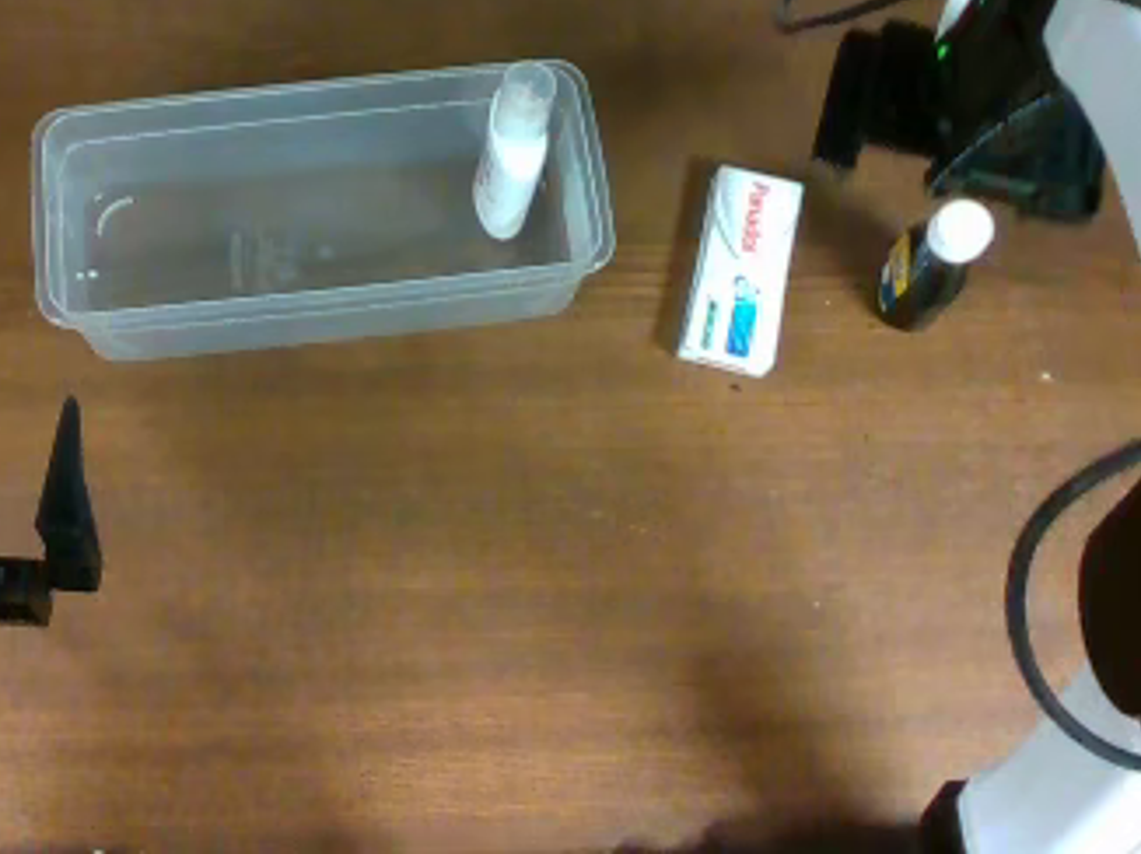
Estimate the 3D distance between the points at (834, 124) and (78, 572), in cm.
41.2
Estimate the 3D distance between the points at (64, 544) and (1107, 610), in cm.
42.5
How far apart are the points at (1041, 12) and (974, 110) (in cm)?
11.3
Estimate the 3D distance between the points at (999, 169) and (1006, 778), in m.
0.263
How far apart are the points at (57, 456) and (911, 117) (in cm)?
42.2
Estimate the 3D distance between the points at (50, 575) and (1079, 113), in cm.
51.9
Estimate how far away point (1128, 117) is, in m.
0.541
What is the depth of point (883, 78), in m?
0.745
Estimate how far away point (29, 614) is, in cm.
72.0
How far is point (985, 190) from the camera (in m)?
0.741
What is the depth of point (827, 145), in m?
0.763
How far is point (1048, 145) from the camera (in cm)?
72.9
